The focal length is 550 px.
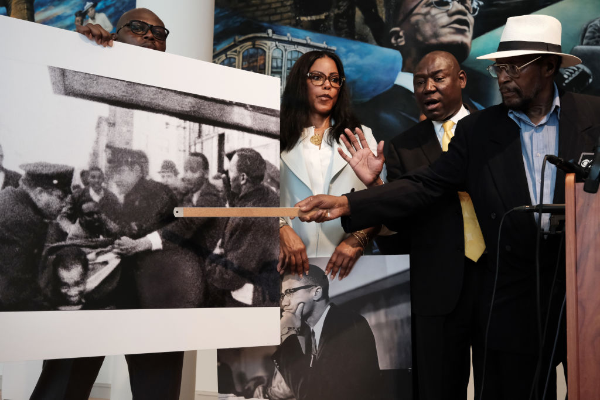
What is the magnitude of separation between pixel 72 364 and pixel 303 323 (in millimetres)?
830

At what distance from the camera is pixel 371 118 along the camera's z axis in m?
3.74

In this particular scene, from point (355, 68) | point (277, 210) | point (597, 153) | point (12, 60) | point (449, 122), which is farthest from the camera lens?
point (355, 68)

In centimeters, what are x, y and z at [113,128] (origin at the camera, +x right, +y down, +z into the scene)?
(-60, -23, 179)

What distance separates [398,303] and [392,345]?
0.16 m

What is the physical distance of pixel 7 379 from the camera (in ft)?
10.7

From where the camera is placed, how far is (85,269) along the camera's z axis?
1.73 metres

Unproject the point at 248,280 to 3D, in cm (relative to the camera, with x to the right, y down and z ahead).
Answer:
(-19, 29, 199)

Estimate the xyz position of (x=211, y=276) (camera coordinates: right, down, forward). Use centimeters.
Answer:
(-31, 27, 192)

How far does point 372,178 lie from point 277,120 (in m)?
0.47

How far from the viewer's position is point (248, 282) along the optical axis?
1989mm

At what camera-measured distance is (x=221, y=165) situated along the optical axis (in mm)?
1971

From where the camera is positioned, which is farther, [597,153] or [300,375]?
[300,375]

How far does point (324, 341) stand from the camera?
212cm

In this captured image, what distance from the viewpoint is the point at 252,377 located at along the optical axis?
2.06 metres

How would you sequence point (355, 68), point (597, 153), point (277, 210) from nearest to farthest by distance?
1. point (597, 153)
2. point (277, 210)
3. point (355, 68)

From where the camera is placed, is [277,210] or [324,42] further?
[324,42]

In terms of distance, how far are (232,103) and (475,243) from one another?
1083mm

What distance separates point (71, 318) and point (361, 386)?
108 centimetres

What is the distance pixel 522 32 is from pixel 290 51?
204 cm

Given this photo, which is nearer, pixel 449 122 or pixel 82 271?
pixel 82 271

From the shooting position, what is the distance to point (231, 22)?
4.03m

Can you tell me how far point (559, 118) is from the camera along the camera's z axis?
204 cm
